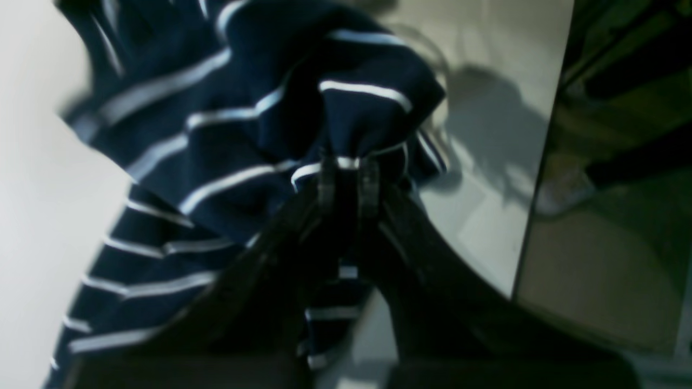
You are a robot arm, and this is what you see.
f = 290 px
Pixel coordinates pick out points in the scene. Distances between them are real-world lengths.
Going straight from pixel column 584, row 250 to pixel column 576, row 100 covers 603mm.
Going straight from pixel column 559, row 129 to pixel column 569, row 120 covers 60mm.
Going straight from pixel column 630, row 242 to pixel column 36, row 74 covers 1581mm.
